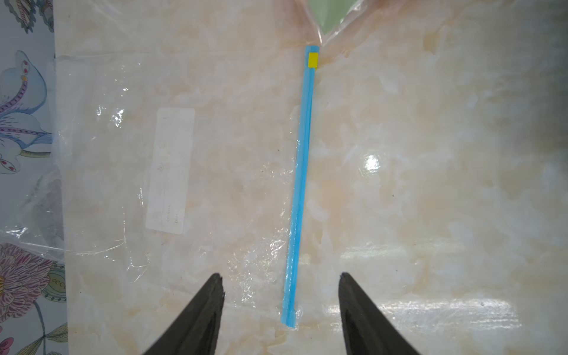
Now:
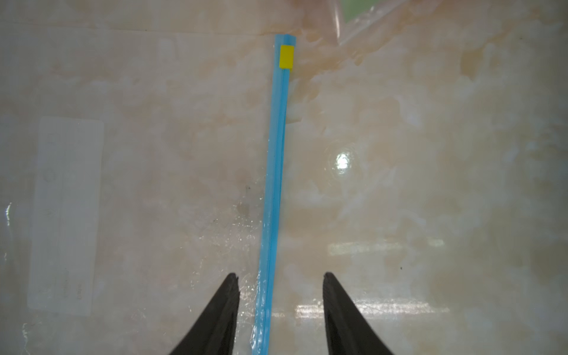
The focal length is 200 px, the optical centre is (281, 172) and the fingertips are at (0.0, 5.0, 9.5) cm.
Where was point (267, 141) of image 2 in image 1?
[293, 117]
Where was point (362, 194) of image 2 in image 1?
[358, 145]
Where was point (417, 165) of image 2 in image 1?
[398, 119]
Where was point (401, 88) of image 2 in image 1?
[380, 67]
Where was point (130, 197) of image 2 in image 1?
[204, 162]
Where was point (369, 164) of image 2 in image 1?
[361, 123]
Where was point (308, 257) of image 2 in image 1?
[323, 193]
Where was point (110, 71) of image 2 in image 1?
[189, 85]
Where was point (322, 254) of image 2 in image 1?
[333, 190]
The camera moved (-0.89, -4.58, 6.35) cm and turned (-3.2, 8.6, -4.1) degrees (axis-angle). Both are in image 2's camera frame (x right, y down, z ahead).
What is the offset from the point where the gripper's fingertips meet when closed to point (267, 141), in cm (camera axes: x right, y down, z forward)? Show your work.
Same point in image 1: (293, 117)
Lens distortion: small
With the camera's turn undone = (293, 117) rotated by (3.2, -8.6, 4.1) degrees = (267, 105)
Disparity in y = 105 - 141 = -36 px
Pixels from centre = 105 - 172 = -67 px
Depth = (focal length * move down - pixels from centre * move ahead) / disparity = (200 * (-4.58) - (-67) * 6.35) / (-36) = (-916 - (-425.45)) / (-36) = -490.55 / (-36) = 13.6 cm
Right of the camera = (x - centre x) * depth / focal length = (267 - 281) * 13.6 / 200 = -1.0 cm
Down from the camera = (y - centre y) * depth / focal length = (141 - 172) * 13.6 / 200 = -2.1 cm
Offset = (right, down, depth) - fingertips = (-1.0, -2.1, 13.6) - (0.0, 5.0, 9.5) = (-1.0, -7.1, 4.1) cm
Between the fingers? no
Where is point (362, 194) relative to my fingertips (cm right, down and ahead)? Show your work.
Same point in image 1: (358, 145)
Lens distortion: small
With the camera's turn undone = (358, 145) rotated by (3.2, -8.6, 4.1) degrees = (328, 139)
Disparity in y = 139 - 194 = -55 px
Pixels from centre = 139 - 172 = -33 px
Depth = (focal length * move down - pixels from centre * move ahead) / disparity = (200 * (-4.58) - (-33) * 6.35) / (-55) = (-916 - (-209.55)) / (-55) = -706.45 / (-55) = 12.8 cm
Right of the camera = (x - centre x) * depth / focal length = (362 - 281) * 12.8 / 200 = 5.2 cm
Down from the camera = (y - centre y) * depth / focal length = (194 - 172) * 12.8 / 200 = 1.4 cm
Offset = (right, down, depth) - fingertips = (5.2, 1.4, 12.8) - (0.0, 5.0, 9.5) = (5.2, -3.6, 3.3) cm
Between the fingers? no
